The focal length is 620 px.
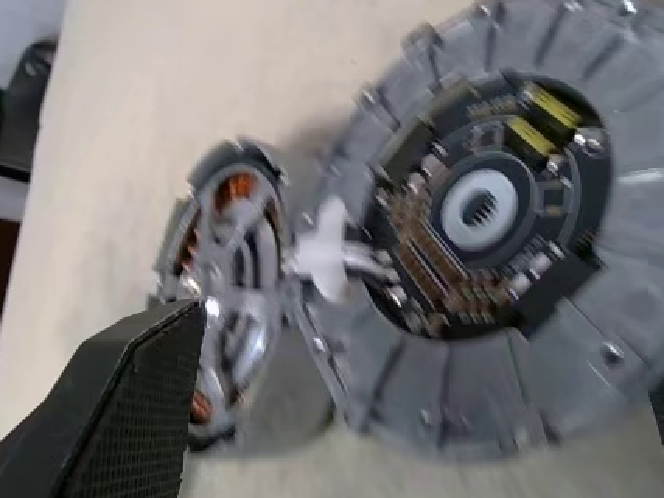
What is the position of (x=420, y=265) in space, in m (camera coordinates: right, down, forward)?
(0.019, 0.003, 0.128)

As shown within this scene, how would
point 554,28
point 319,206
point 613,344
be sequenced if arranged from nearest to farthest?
point 613,344 → point 554,28 → point 319,206

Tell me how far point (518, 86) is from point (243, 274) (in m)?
0.095

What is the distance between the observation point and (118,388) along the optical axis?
68mm

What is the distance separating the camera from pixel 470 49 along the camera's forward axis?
0.129m

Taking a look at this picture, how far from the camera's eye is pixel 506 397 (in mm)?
101

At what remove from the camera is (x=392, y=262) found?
0.133 metres

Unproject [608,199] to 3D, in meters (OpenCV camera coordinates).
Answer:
(0.045, -0.008, 0.099)

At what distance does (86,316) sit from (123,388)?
34.2 centimetres

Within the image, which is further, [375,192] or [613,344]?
[375,192]

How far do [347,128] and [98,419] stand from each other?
0.105 m

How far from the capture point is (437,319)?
12.2 centimetres

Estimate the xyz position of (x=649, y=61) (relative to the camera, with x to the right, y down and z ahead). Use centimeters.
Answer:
(5.2, -3.1, 10.0)

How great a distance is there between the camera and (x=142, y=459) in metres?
0.075

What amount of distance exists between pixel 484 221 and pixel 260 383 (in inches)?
2.81

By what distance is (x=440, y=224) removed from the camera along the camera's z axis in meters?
0.127

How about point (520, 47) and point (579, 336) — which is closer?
point (579, 336)

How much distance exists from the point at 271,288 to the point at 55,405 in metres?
0.099

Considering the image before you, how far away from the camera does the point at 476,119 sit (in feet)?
0.413

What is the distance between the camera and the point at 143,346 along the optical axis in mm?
77

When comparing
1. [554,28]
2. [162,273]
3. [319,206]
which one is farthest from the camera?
[162,273]

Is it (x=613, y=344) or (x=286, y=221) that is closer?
(x=613, y=344)

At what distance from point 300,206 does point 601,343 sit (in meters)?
0.086
